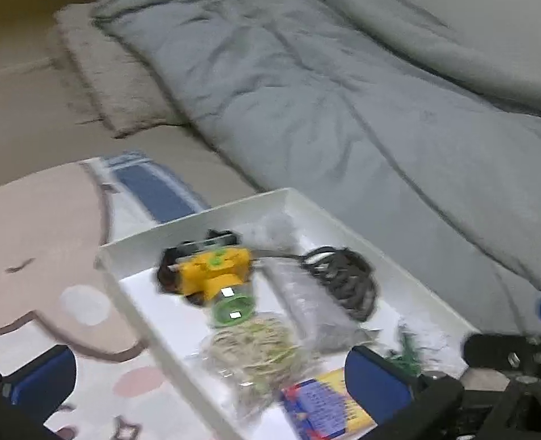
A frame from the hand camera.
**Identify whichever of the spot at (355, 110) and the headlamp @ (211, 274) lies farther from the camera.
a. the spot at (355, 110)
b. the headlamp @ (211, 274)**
a

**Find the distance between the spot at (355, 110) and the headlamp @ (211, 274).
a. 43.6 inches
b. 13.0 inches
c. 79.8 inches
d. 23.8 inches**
b

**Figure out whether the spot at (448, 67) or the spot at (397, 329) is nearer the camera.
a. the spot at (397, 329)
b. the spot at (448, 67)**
a

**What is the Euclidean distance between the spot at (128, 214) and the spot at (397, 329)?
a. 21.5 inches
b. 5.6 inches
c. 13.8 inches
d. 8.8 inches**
c

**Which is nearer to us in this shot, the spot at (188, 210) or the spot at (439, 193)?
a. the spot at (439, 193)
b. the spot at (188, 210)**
a

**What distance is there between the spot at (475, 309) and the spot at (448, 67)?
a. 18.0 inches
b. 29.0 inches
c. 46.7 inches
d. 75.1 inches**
a

